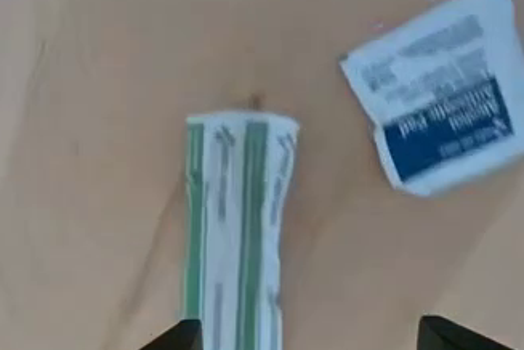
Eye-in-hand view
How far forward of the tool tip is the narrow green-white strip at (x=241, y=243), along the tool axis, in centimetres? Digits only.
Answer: 5.8
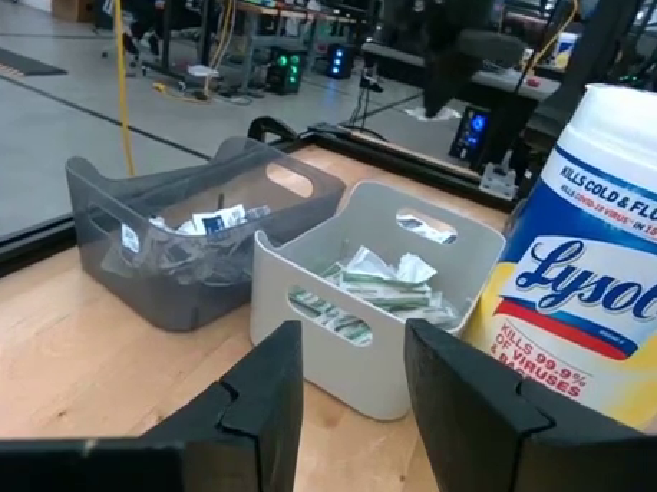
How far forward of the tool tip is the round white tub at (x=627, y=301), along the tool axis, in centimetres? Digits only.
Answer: 8.4
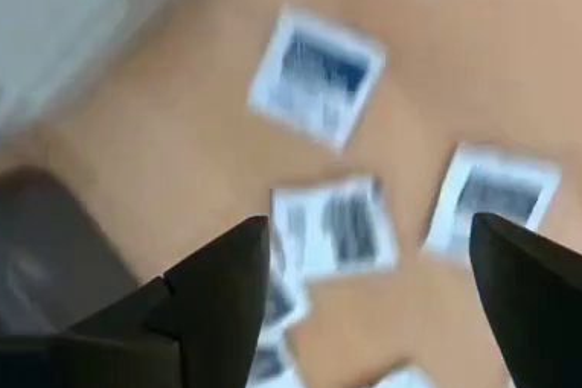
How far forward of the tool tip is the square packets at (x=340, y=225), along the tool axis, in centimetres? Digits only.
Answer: 11.4
